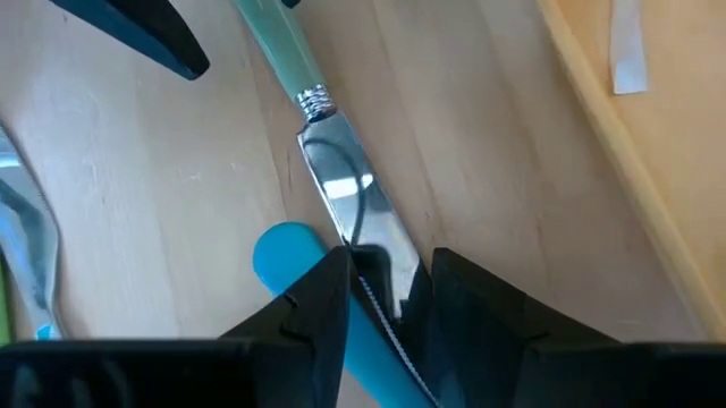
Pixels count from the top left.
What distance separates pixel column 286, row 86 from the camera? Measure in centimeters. Around 12.5cm
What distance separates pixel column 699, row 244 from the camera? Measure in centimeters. Around 10.0cm
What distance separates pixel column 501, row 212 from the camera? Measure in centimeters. Around 11.1cm
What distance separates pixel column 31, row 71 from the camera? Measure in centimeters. Around 15.3cm
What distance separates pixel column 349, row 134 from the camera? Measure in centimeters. Around 11.8cm
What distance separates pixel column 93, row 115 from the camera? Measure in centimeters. Around 14.4cm
